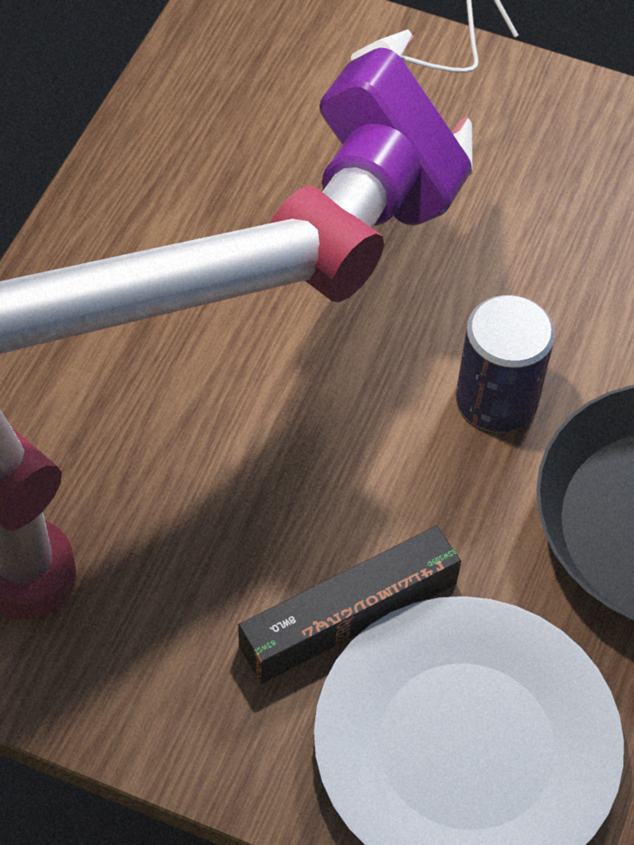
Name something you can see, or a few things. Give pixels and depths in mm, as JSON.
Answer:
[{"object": "box", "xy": [347, 603], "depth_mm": 1373}, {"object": "plate", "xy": [468, 729], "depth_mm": 1359}]

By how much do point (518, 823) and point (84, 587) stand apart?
401 millimetres

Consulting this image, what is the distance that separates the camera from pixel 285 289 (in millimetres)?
1593

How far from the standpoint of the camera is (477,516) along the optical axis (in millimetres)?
1467

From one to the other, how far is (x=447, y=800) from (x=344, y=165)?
495 millimetres

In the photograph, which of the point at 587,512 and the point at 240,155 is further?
the point at 240,155

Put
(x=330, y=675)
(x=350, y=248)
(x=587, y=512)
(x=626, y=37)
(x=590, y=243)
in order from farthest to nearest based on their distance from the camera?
(x=626, y=37) > (x=590, y=243) > (x=587, y=512) > (x=330, y=675) > (x=350, y=248)

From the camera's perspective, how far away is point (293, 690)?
137.8 centimetres

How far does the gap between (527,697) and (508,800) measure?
0.287 feet

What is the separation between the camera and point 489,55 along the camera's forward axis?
1.76m

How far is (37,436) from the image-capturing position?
4.922ft

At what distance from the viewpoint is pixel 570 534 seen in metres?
1.46

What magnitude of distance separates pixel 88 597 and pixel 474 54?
57.3cm

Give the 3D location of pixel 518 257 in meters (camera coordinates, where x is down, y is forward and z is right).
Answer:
(-0.156, 1.620, 0.190)

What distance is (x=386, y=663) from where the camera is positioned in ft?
4.53

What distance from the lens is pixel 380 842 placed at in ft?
4.24

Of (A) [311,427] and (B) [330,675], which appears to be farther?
(A) [311,427]

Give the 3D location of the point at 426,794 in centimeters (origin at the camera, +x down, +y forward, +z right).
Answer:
(28.8, 132.9, 8.5)
